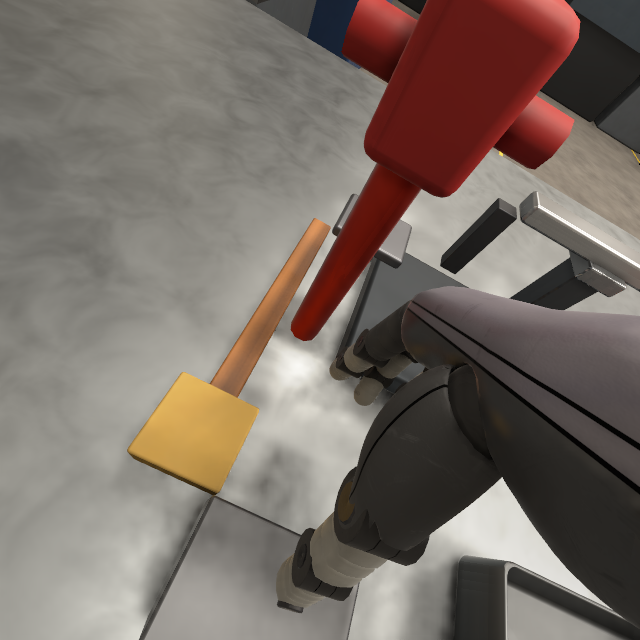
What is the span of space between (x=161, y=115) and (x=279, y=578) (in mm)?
458

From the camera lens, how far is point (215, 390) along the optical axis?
0.691 ft

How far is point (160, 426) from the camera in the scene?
0.621 feet

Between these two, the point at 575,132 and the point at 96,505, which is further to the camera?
the point at 575,132

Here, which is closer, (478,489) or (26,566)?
(478,489)

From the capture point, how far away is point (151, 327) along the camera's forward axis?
0.805 feet

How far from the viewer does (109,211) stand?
0.285 metres

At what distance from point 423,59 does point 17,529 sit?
0.272m

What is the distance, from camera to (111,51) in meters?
0.404

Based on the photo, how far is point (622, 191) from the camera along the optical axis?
3.958 metres

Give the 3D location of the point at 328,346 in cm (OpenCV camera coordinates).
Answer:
(0.8, 2.4, 29.2)

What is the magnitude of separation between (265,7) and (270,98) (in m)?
1.620

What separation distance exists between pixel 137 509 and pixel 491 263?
488 mm

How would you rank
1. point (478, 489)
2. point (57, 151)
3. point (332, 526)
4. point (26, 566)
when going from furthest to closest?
point (57, 151) → point (26, 566) → point (332, 526) → point (478, 489)

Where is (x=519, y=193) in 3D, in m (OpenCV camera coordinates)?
(0.392, -0.248, 0.622)

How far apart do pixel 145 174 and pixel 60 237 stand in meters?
0.108

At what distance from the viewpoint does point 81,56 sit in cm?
37.9

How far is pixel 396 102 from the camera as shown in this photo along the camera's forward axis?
0.089 meters

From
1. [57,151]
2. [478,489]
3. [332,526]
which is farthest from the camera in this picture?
[57,151]

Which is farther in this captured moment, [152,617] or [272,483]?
[272,483]

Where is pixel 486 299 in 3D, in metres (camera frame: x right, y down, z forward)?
(0.047, -0.006, 0.089)

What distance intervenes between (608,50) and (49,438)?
24.602 feet

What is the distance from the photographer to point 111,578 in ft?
0.560
